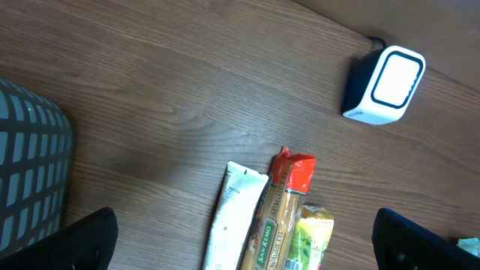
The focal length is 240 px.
Prompt: In your own frame, how far and which ways do you need to move to touch the yellow packet at column 313, row 226 in centimetres?
Response: Right 12 cm, down 24 cm, forward 23 cm

Prompt: How far are the tips of the gripper jaws from the tube at column 244, row 181 in centimetres?
Response: 29 cm

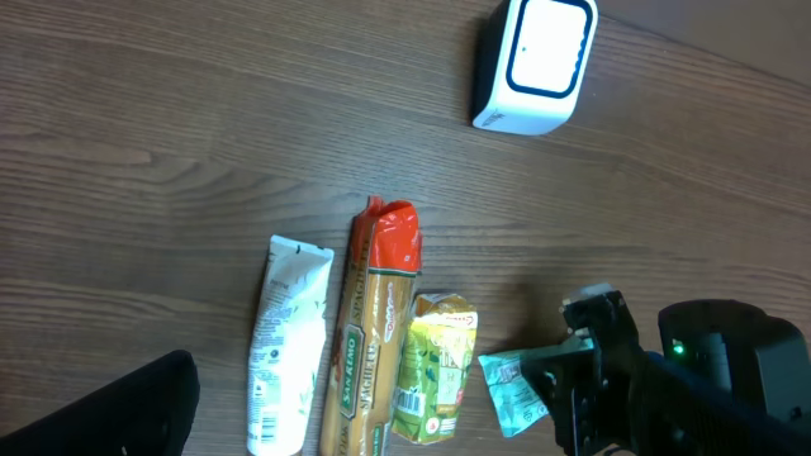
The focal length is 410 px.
Prompt: In your own frame, how far and which ways do you need to move to touch the black barcode at column 409, row 398 in centimetres?
Response: Right 0 cm, down 23 cm, forward 20 cm

Prompt: How far are the tips of the gripper jaws from the pale green soft packet in centimetres?
Response: 39 cm

